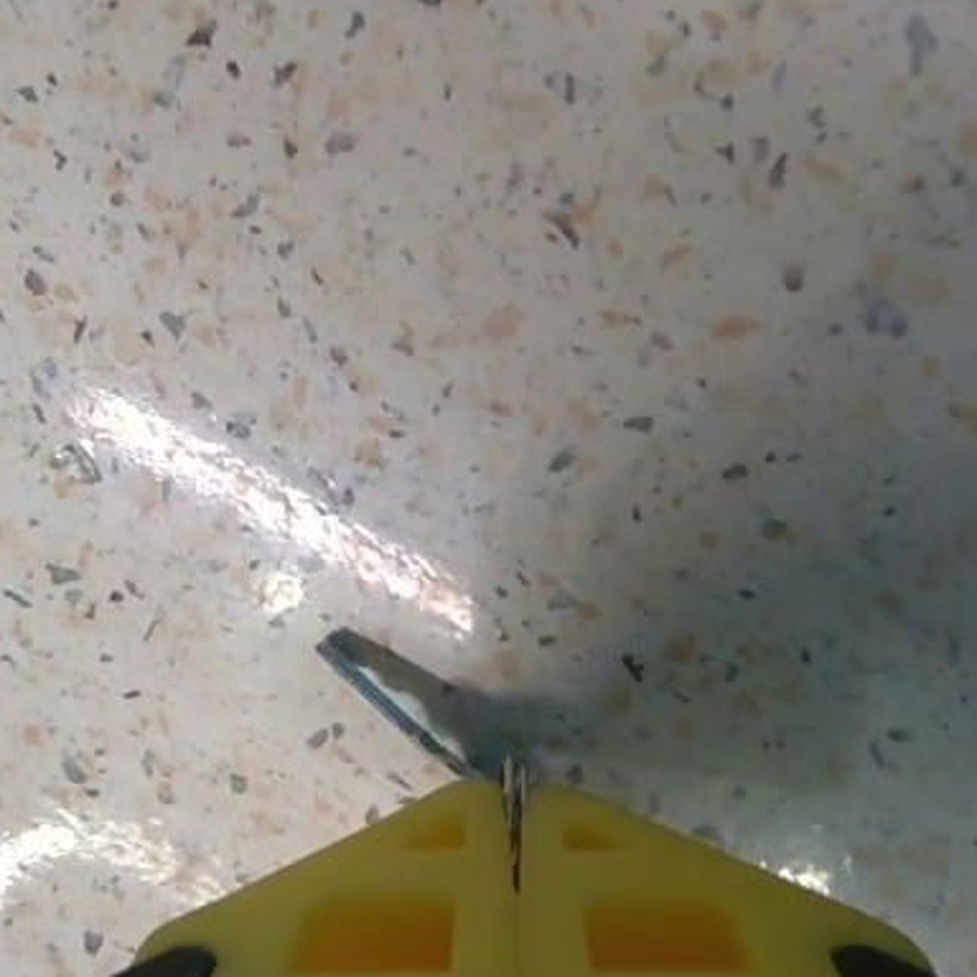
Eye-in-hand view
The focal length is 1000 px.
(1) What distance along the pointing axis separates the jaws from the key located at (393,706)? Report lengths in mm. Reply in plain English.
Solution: 17 mm along the approach axis.
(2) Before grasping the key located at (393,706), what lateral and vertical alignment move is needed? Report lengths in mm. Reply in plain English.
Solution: The move is 14 mm left and 1 mm up.
